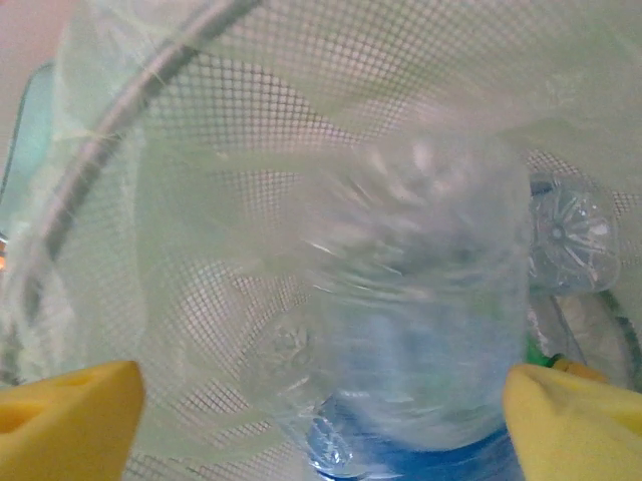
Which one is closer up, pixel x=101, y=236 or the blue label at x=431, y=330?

pixel x=101, y=236

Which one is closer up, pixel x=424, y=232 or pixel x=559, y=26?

pixel x=559, y=26

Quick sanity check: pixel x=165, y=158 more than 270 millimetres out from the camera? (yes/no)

no

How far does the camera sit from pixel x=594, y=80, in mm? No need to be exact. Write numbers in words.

one hundred fifteen millimetres

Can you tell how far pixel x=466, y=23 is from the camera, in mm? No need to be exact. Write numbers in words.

one hundred fourteen millimetres

